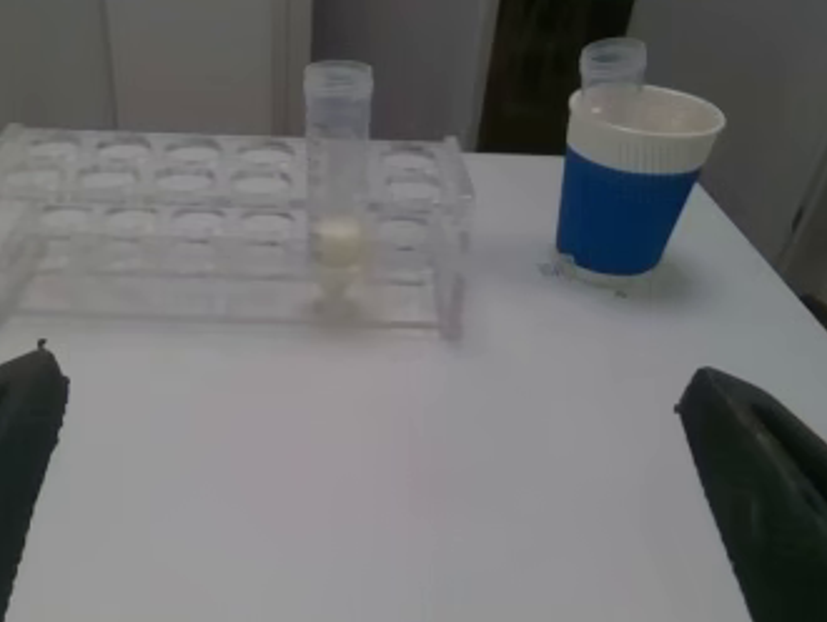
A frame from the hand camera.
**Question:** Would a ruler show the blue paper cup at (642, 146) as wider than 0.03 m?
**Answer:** yep

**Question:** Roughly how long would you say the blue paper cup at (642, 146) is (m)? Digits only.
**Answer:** 0.102

